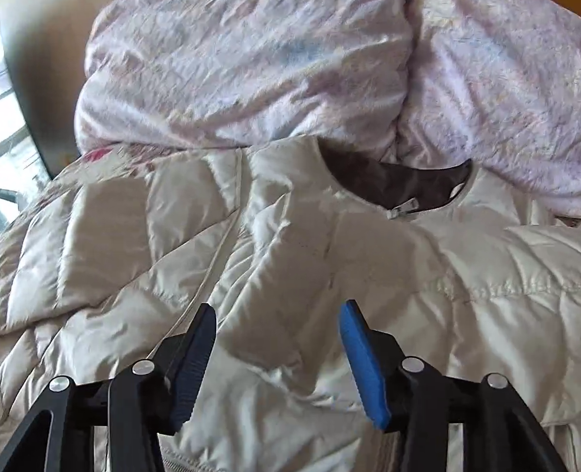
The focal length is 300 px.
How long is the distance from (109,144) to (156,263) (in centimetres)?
39.5

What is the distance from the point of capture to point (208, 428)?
0.136 m

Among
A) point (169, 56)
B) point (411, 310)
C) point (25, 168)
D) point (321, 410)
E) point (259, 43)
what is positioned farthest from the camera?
point (25, 168)

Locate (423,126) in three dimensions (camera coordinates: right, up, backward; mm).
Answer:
(178, 145, -351)

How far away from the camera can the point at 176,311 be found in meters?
0.204

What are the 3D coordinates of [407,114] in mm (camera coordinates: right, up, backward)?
(159, 164, -358)

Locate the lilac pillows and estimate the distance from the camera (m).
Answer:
(259, 58), 0.366 m

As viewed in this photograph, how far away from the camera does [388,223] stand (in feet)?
0.863

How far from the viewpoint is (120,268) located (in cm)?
23.6

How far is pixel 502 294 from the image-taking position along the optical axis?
20.4 centimetres

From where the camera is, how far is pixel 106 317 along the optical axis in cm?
19.3

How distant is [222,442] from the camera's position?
13.0cm

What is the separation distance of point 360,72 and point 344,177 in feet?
0.478

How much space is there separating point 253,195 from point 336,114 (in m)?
0.152

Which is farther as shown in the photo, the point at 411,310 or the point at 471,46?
the point at 471,46

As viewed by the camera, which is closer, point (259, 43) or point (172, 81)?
point (259, 43)

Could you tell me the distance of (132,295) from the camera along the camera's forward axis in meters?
0.214

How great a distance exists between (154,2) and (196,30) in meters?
0.149
